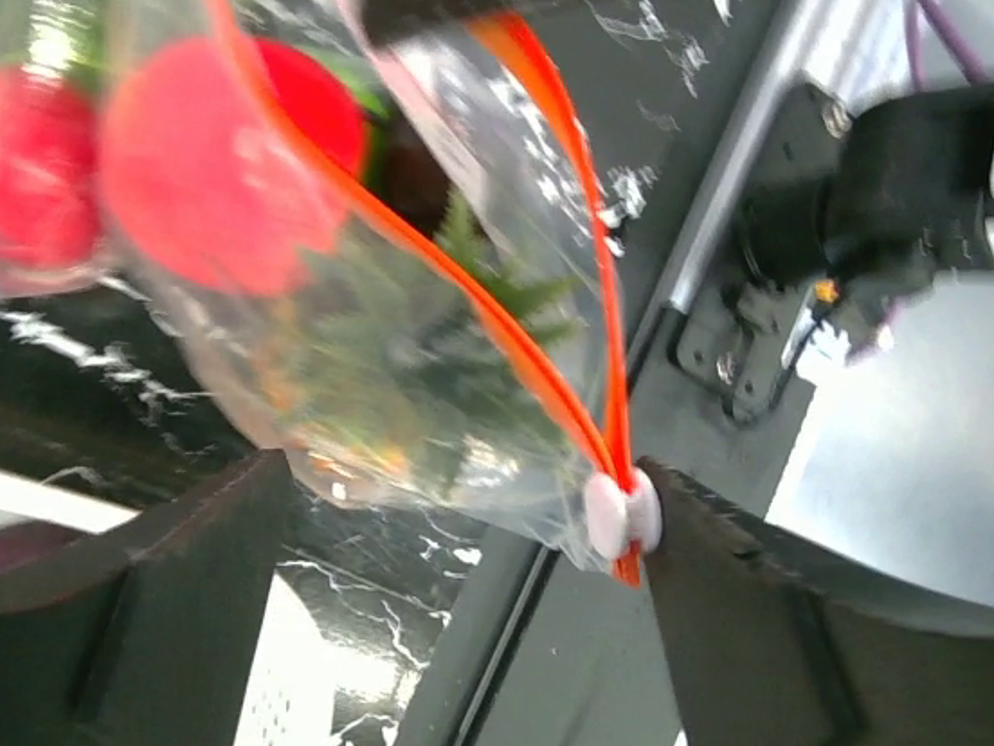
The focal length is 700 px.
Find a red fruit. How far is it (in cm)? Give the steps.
Pixel: (4, 143)
Edges: (3, 67), (10, 261)
Size in pixels = √((10 - 3)² + (261 - 67)²) = 194 px
True size ≈ 7.0 cm
Distance = focal length · true size / size in pixels = 700 · 7.0 / 194 = 25.3 cm
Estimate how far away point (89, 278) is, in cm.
29.8
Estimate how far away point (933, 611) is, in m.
0.07
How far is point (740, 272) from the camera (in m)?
0.41
